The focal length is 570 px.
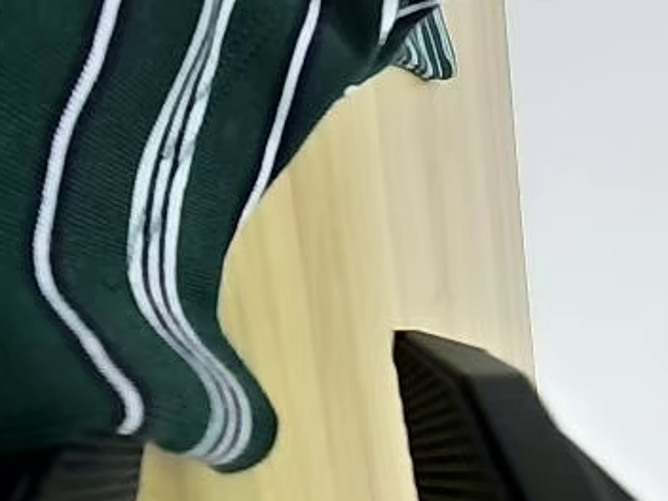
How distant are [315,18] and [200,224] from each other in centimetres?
7.5

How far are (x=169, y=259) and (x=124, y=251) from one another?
0.55 inches

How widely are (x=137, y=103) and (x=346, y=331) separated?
0.392ft

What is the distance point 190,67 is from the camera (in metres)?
0.121

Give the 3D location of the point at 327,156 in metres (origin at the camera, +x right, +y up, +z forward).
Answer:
(-0.003, 0.031, 0.198)

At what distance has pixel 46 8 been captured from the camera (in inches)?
3.52

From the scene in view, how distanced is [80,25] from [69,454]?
0.069 metres

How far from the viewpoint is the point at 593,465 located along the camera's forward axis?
64 mm

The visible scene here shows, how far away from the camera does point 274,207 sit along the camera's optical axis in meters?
0.160

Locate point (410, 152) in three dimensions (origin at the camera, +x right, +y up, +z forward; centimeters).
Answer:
(3.7, 4.7, 29.1)

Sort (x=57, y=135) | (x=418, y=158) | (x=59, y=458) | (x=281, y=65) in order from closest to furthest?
1. (x=59, y=458)
2. (x=57, y=135)
3. (x=281, y=65)
4. (x=418, y=158)

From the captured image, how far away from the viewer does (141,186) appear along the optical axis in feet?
0.353

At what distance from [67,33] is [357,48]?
0.344ft

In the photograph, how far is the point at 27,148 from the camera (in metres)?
0.085

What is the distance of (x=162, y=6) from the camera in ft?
0.367

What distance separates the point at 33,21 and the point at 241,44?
57mm

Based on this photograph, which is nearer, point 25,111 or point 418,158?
point 25,111

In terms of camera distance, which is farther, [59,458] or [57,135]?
[57,135]

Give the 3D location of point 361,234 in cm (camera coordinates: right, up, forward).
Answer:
(1.0, 0.6, 22.4)

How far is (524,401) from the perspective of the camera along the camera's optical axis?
0.232 feet

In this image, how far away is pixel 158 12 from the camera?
111mm

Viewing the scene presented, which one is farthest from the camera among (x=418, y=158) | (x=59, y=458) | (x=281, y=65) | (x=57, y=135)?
(x=418, y=158)
